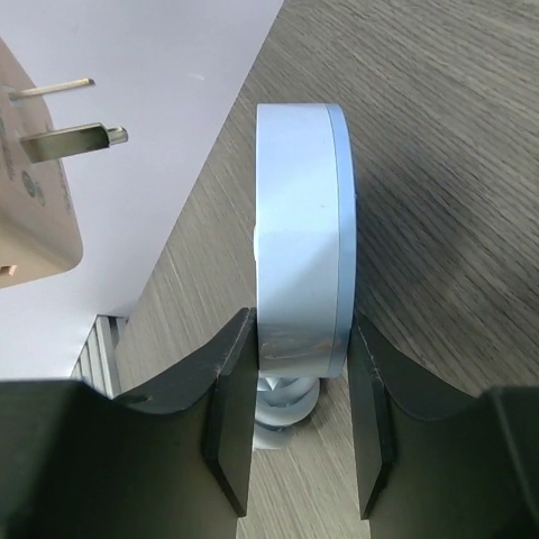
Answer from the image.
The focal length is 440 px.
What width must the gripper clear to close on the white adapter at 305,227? 2.6cm
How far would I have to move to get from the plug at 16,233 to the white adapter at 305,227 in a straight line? 6.3cm
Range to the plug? 8.5cm
